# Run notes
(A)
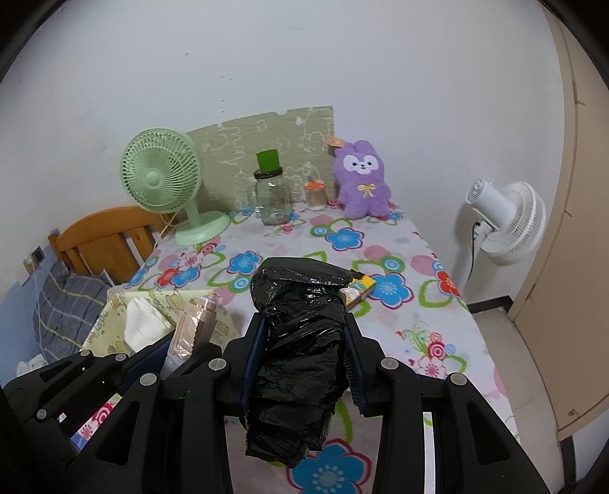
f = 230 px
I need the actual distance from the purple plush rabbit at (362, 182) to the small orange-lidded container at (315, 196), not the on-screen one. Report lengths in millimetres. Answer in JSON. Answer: {"estimate_mm": 133}
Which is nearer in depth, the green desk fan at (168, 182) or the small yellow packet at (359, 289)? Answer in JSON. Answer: {"estimate": "small yellow packet"}
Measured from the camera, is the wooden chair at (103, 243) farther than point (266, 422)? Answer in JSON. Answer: {"estimate": true}
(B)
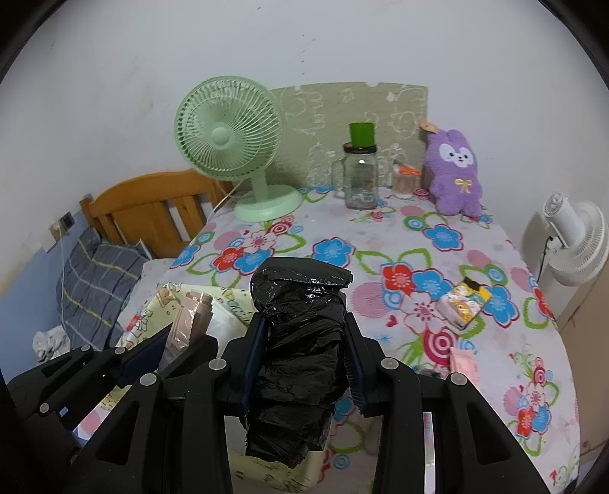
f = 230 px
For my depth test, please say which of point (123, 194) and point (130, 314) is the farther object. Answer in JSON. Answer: {"estimate": "point (123, 194)"}
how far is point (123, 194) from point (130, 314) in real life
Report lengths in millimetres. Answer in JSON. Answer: {"estimate_mm": 579}
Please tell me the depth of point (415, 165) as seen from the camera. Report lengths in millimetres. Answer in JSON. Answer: {"estimate_mm": 532}
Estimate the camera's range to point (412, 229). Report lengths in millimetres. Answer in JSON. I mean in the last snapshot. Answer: {"estimate_mm": 419}
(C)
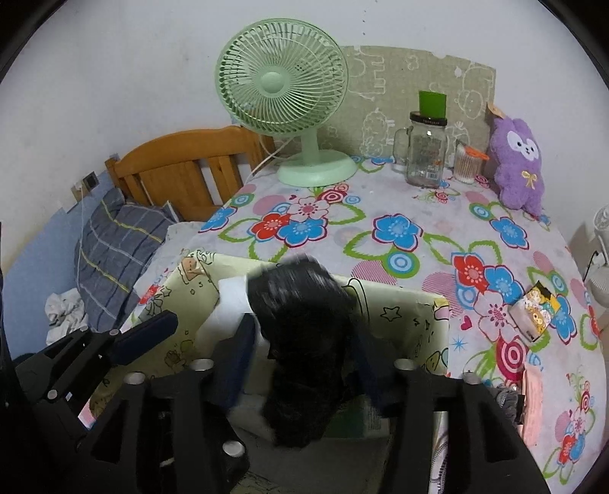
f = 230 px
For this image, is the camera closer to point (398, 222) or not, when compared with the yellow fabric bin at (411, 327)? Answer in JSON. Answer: {"estimate": false}
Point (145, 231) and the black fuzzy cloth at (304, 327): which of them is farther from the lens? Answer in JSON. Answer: {"estimate": "point (145, 231)"}
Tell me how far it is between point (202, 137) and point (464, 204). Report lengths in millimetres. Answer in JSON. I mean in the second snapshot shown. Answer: {"estimate_mm": 555}
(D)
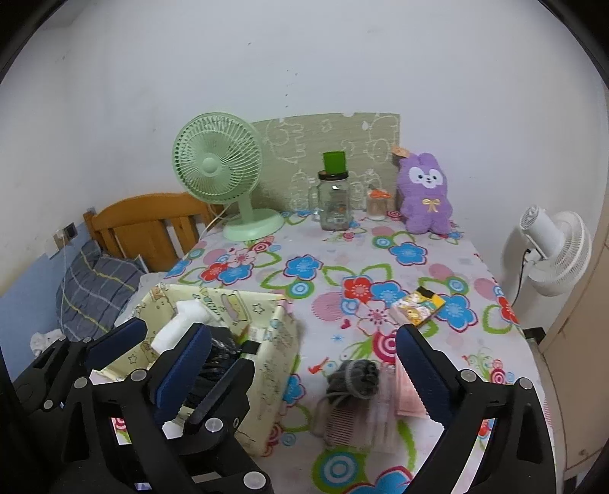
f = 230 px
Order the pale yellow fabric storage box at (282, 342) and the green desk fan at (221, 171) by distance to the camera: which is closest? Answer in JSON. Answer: {"estimate": "pale yellow fabric storage box"}
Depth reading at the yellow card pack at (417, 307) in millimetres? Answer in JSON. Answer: {"estimate_mm": 297}
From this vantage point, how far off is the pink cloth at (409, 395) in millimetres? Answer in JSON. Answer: {"estimate_mm": 204}
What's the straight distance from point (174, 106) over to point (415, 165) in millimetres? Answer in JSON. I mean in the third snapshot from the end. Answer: {"estimate_mm": 716}
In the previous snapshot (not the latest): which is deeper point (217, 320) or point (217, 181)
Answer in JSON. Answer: {"estimate": "point (217, 181)"}
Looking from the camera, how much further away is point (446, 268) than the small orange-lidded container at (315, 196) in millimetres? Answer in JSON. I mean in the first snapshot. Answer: {"estimate_mm": 246}
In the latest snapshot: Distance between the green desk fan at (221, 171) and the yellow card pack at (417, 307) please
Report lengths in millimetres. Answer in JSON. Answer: {"estimate_mm": 439}
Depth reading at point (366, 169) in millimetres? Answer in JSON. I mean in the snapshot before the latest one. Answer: {"estimate_mm": 473}
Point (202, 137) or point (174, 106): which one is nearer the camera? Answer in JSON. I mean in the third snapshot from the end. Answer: {"estimate": "point (202, 137)"}
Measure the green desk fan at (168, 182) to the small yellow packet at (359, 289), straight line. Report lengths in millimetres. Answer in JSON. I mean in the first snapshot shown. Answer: {"estimate_mm": 450}
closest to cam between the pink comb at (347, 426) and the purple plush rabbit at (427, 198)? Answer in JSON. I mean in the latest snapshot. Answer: {"estimate": "pink comb"}
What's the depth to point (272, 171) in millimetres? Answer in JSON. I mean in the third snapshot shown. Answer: {"estimate_mm": 518}
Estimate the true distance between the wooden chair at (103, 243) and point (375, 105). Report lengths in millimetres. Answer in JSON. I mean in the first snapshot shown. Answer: {"estimate_mm": 1157}
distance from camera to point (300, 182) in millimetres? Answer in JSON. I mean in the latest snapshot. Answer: {"estimate_mm": 660}
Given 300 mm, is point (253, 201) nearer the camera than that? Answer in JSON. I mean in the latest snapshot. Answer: {"estimate": false}
